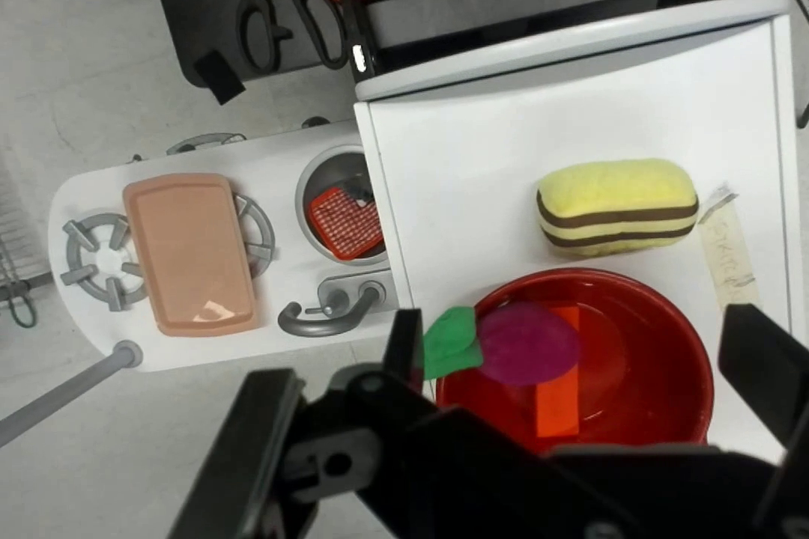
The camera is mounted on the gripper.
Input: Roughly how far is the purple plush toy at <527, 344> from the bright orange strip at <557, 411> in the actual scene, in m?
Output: 0.078
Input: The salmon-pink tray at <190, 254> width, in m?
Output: 0.149
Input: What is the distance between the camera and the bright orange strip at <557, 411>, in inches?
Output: 13.9
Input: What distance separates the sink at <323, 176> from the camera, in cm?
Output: 74.0
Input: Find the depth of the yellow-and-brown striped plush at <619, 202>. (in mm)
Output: 290
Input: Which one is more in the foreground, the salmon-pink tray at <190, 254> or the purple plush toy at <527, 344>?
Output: purple plush toy
